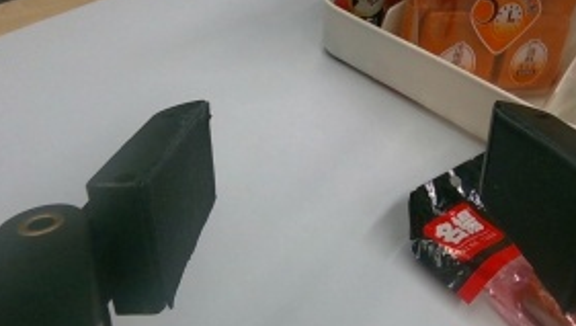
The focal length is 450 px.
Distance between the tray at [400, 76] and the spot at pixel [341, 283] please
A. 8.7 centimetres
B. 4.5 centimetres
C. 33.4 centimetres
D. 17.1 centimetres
D
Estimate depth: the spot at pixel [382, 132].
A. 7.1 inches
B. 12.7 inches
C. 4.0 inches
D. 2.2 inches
B
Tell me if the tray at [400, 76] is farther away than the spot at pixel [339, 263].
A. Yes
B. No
A
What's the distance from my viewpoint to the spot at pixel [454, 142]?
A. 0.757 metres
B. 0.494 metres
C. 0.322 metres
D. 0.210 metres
C
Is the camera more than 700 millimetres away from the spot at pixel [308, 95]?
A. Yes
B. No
B
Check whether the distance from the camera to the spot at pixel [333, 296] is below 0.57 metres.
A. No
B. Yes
B
